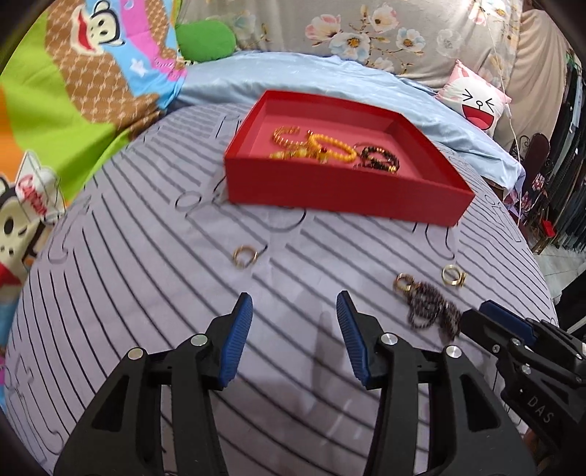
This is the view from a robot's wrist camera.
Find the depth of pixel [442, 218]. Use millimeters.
197 mm
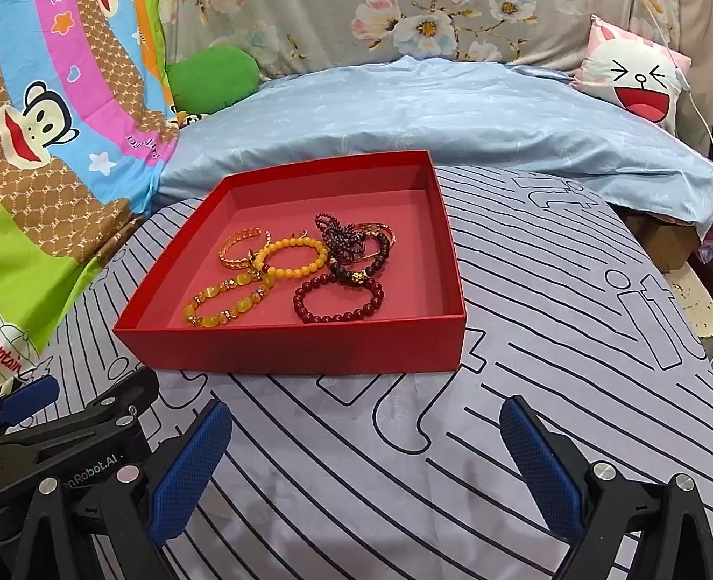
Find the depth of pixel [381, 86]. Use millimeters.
745 mm
